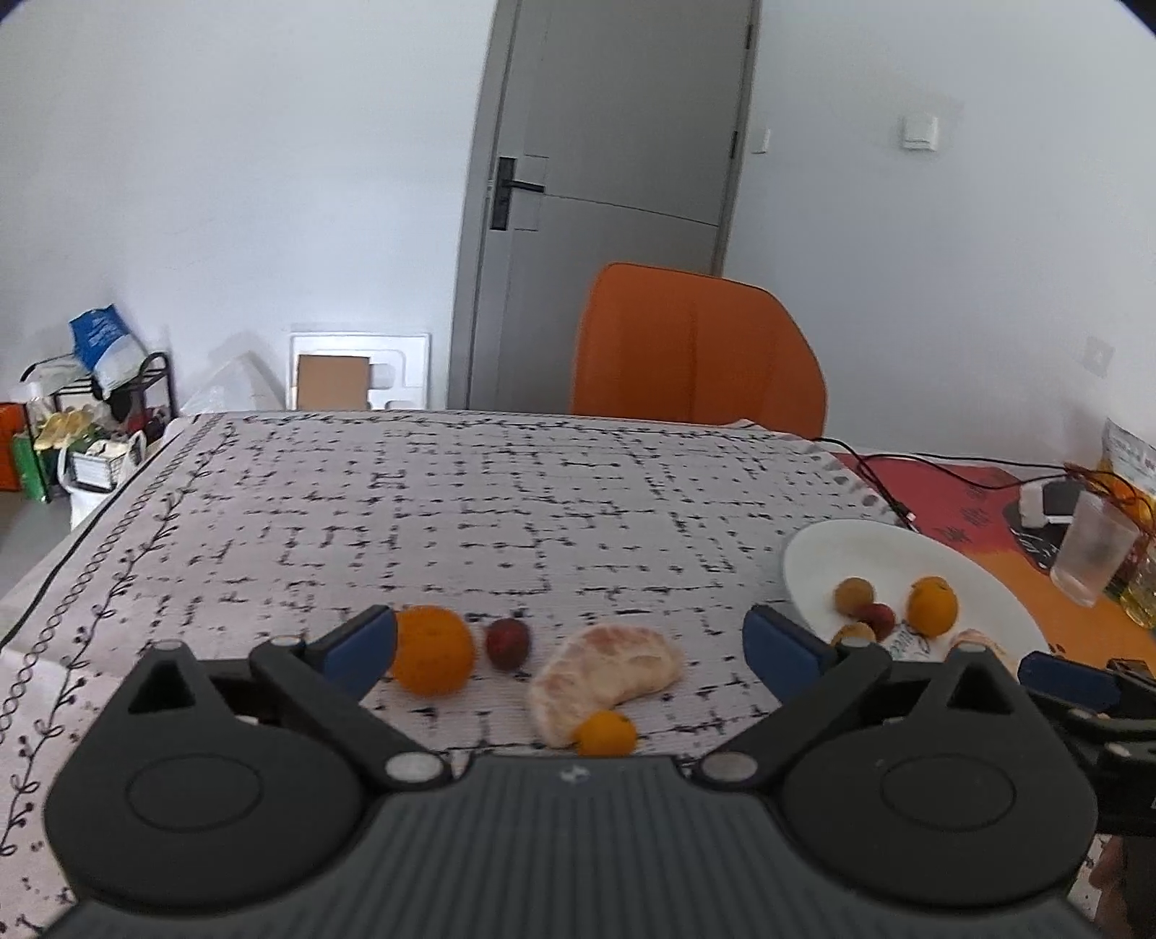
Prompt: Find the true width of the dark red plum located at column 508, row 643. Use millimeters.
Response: 23 mm

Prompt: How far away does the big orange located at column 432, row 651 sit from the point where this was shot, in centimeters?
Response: 21.7 cm

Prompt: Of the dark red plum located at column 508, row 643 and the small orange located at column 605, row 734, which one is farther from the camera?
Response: the dark red plum

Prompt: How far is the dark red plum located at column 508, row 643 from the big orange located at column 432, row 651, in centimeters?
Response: 4.0 cm

